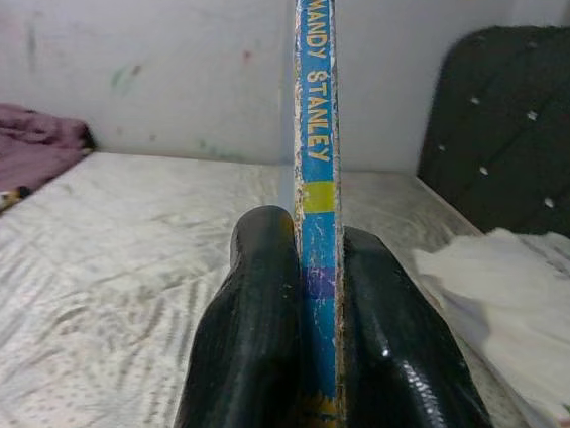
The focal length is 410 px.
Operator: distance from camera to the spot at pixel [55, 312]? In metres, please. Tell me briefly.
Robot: The camera is 0.713 m from the spot at pixel [55, 312].
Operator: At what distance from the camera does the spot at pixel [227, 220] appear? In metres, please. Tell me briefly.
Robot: It's about 1.111 m away.
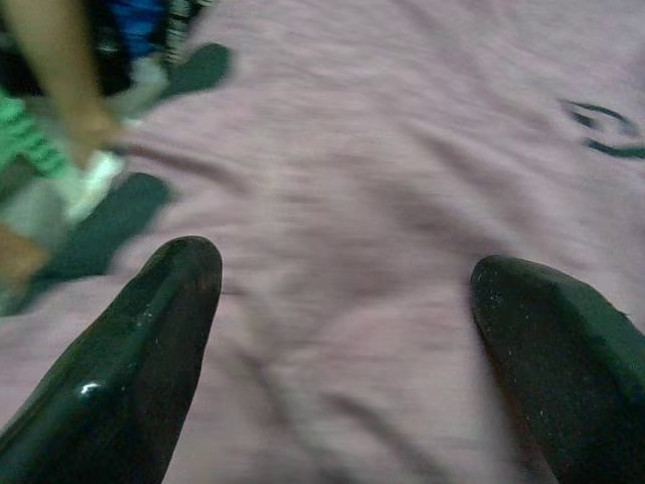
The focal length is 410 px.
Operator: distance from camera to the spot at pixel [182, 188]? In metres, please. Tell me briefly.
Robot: The camera is 0.216 m from the spot at pixel [182, 188].
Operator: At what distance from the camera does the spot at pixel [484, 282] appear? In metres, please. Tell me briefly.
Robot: It's about 0.098 m away.
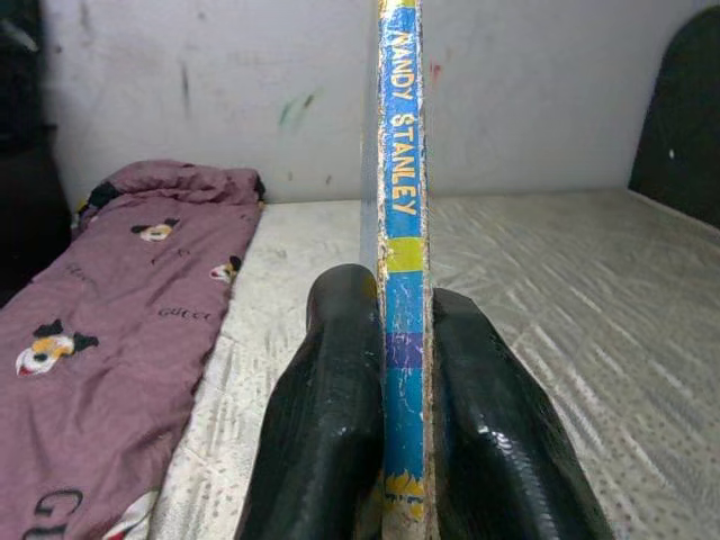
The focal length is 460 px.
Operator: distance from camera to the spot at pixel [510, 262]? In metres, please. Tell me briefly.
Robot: The camera is 1.075 m from the spot at pixel [510, 262].
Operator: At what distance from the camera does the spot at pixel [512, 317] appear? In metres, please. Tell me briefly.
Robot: It's about 0.865 m away.
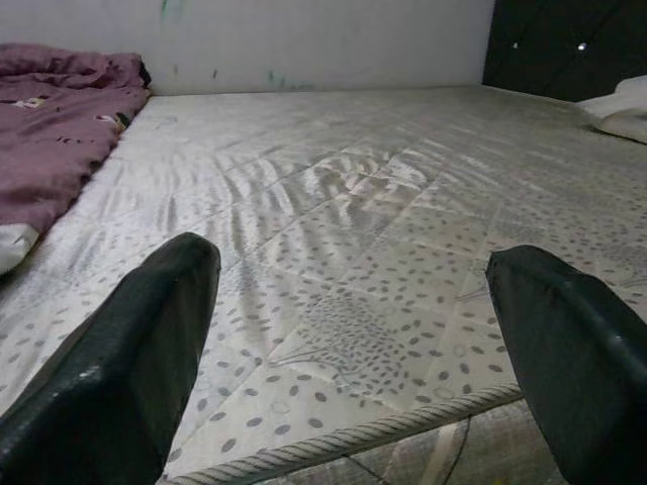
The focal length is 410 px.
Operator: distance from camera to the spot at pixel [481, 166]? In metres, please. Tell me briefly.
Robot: The camera is 0.672 m from the spot at pixel [481, 166].
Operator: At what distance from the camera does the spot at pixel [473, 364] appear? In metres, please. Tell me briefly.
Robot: It's about 0.271 m away.
